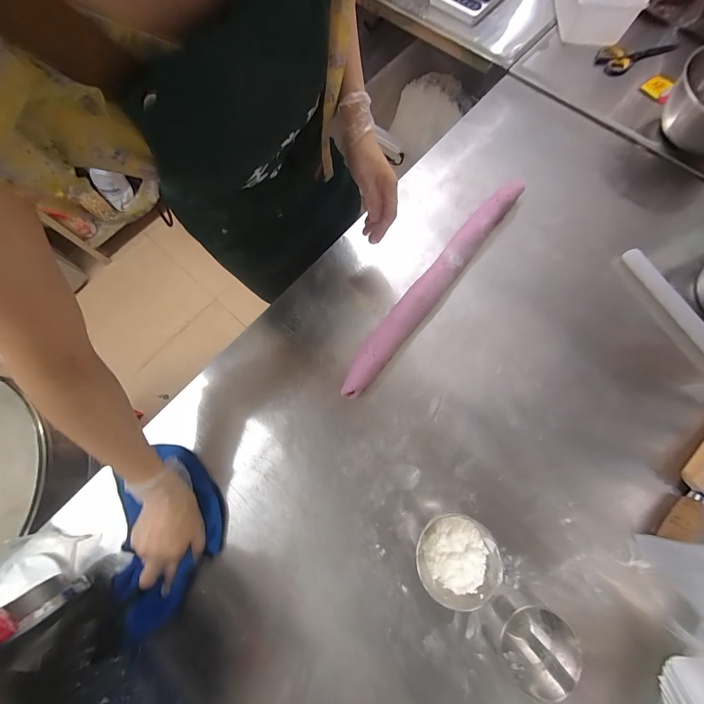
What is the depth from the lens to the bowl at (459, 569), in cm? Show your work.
Opposite edges: (459, 513), (459, 612)
True span parallel to the image plane: about 14.0 cm
Span in the image = 612 - 513 = 99 px
Focal length: about 300 px
Depth = focal length * true span / span in the image = 300 * 14.0 / 99 = 42.4 cm
